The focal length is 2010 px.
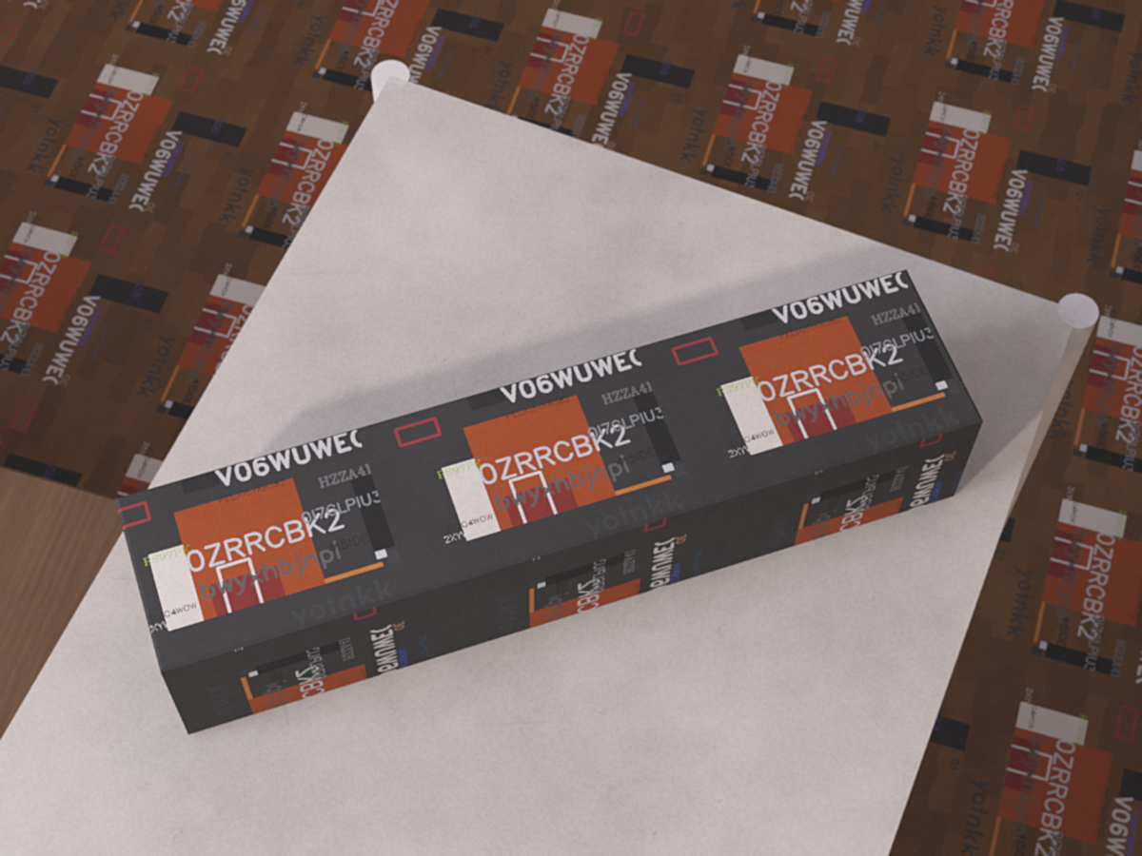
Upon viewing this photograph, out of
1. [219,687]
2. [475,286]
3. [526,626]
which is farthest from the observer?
[475,286]

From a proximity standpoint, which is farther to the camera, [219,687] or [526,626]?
[526,626]

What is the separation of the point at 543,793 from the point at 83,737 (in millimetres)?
108

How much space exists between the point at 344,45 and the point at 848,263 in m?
1.46

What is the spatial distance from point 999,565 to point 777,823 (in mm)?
1247

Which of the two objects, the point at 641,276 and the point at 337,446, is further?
the point at 641,276

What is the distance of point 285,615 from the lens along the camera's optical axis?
1.450 feet

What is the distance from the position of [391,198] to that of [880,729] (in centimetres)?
19.4

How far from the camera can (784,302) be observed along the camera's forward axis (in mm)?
530

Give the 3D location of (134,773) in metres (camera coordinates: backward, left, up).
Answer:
(-0.466, 0.101, -0.080)

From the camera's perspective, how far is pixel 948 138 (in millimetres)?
1883

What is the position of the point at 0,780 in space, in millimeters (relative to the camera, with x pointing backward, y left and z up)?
(-465, 132, -81)

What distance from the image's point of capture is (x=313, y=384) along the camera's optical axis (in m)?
0.52

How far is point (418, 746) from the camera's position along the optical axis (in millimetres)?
470

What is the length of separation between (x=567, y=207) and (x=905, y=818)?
3.653 ft

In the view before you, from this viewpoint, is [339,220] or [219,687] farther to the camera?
[339,220]

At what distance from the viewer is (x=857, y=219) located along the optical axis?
6.029ft

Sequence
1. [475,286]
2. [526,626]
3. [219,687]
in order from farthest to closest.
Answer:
[475,286] > [526,626] > [219,687]

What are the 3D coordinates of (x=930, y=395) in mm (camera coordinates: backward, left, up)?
(-471, -84, 8)

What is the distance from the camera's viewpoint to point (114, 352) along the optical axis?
176.1 centimetres

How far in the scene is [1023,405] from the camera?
1.693 ft

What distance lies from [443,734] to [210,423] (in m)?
0.10

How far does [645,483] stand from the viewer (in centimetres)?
45.9
